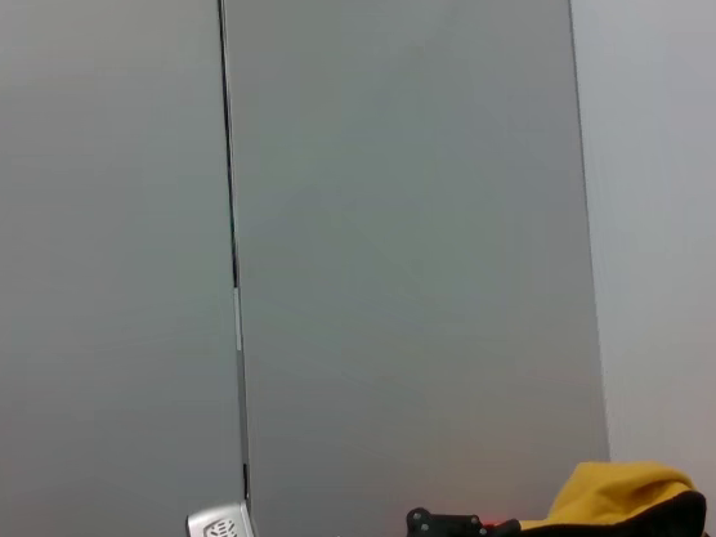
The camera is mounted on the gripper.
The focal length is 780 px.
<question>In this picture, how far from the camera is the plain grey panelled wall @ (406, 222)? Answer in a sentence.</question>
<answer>The plain grey panelled wall @ (406, 222) sits 82.2 cm from the camera.</answer>
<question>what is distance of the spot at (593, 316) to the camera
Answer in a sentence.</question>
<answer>The z-distance from the camera to the spot at (593, 316) is 85.1 cm.</answer>
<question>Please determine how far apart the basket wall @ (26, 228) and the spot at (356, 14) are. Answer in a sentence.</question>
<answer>I don't see any basket wall in this image.</answer>
